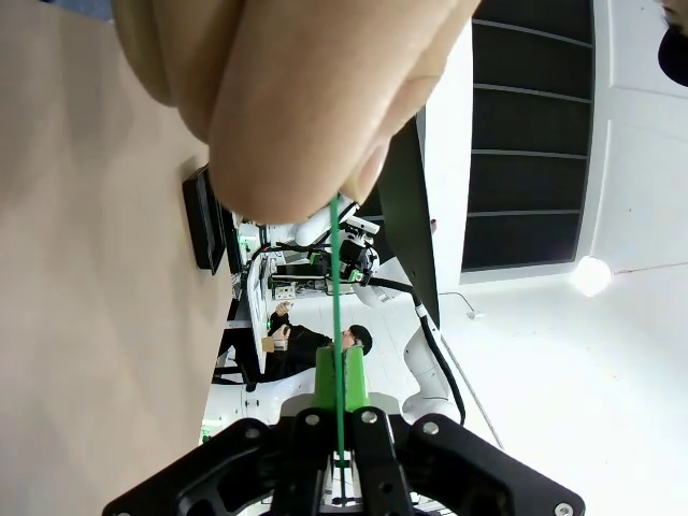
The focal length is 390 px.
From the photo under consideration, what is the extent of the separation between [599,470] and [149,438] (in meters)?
3.80

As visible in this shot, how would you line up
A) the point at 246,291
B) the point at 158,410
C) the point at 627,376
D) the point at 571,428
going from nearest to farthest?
1. the point at 158,410
2. the point at 246,291
3. the point at 571,428
4. the point at 627,376

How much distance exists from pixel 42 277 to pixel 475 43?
5.18 m

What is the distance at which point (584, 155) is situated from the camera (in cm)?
500.9

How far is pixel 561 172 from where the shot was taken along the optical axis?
16.660ft

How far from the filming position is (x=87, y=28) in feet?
0.87

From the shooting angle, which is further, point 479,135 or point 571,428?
point 479,135

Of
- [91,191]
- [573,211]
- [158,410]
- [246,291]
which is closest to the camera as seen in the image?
[91,191]

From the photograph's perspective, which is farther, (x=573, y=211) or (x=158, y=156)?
(x=573, y=211)

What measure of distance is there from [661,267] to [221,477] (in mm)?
5754

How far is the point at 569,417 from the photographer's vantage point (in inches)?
127.60

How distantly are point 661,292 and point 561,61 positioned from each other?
11.419 ft

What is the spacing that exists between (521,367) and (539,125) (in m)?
3.27

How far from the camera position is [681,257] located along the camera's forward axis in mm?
3600

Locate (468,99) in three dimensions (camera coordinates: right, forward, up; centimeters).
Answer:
(154.6, 436.6, 203.6)

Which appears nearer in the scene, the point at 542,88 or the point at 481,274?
the point at 542,88

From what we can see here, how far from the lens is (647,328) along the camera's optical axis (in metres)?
4.12

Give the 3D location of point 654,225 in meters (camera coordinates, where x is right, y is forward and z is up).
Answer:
(4.150, 4.006, 0.516)

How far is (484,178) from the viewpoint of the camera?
196.59 inches

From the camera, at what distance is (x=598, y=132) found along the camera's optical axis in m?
4.74

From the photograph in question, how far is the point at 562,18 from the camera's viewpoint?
4054mm

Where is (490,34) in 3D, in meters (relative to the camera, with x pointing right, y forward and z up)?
(1.881, 4.127, 2.921)

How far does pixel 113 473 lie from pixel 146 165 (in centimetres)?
37.0
